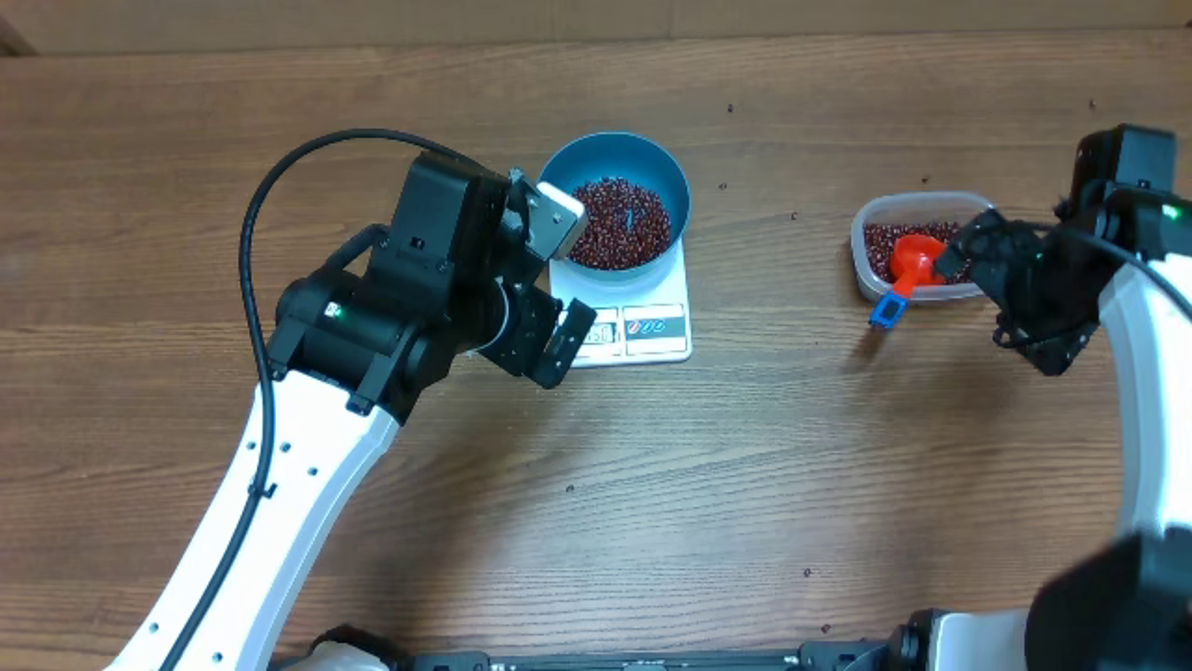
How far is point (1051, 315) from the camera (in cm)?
65.8
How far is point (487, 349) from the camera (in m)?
0.610
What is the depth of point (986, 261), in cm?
69.5
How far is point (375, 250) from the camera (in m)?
0.486
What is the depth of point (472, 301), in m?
0.533
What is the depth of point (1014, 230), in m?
0.699
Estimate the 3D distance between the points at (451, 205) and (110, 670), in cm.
27.7
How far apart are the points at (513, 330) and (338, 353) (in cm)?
18.9
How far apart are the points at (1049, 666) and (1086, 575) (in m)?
0.057
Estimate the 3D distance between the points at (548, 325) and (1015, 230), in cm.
40.1
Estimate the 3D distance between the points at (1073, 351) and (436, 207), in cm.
55.1
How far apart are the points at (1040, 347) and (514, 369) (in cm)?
43.2
